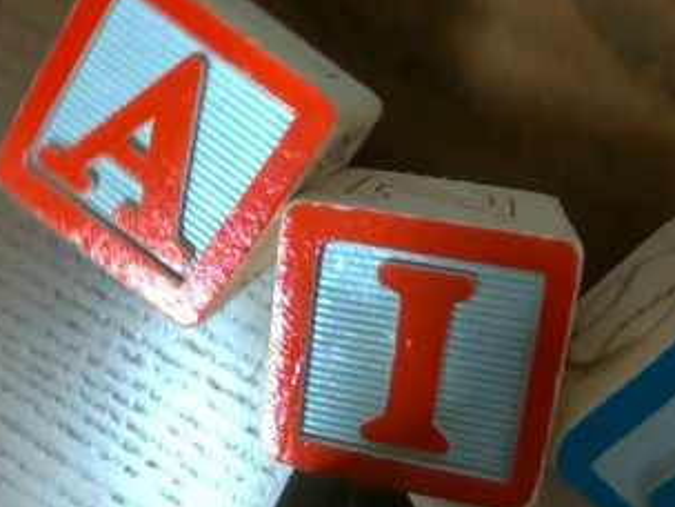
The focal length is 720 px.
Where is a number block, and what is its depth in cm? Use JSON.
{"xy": [431, 263], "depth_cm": 6.9}
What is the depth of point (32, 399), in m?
0.12
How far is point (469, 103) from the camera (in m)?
0.10
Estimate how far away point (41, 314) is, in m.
0.12
